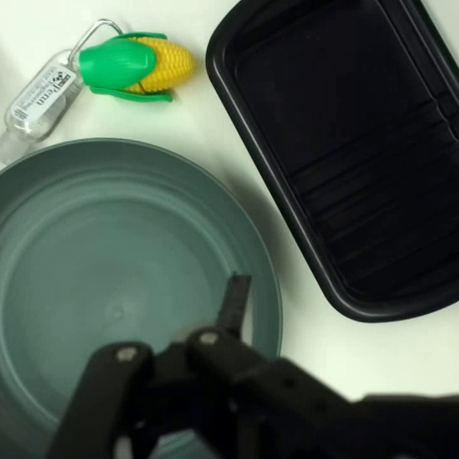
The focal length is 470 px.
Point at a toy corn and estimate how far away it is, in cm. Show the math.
Position in the image: (133, 67)
Endpoints: (79, 66), (194, 66)
Size in pixels = 194 - 79 = 115 px
Physical size ≈ 7.6 cm
Distance = focal length * physical size / size in pixels = 470 * 7.6 / 115 = 31.1 cm
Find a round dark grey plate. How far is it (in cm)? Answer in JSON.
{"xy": [99, 241], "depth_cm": 35.1}
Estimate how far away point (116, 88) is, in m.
0.33
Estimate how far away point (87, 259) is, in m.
0.35
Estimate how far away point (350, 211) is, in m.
0.34
